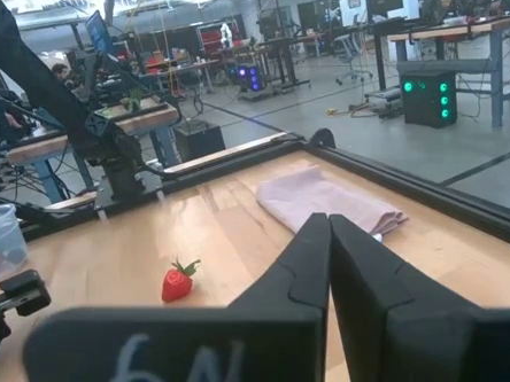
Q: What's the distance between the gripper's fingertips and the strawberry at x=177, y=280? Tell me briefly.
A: 34.5 cm, roughly.
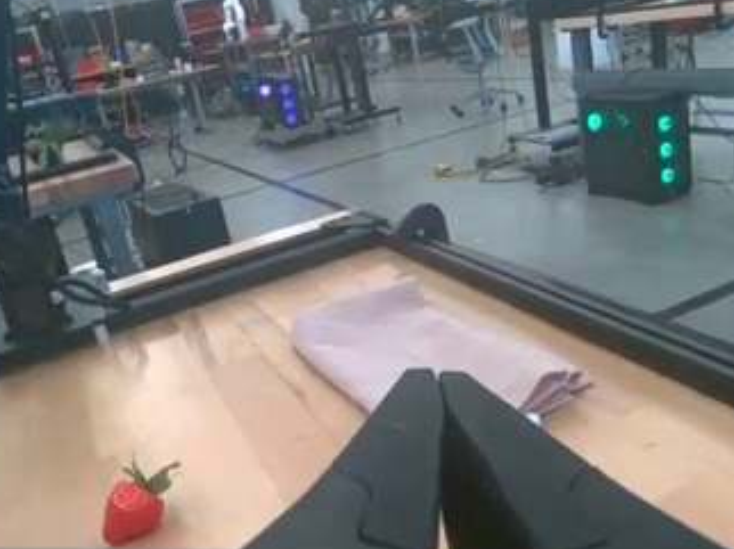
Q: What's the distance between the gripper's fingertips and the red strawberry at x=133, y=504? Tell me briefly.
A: 34.5 cm, roughly.
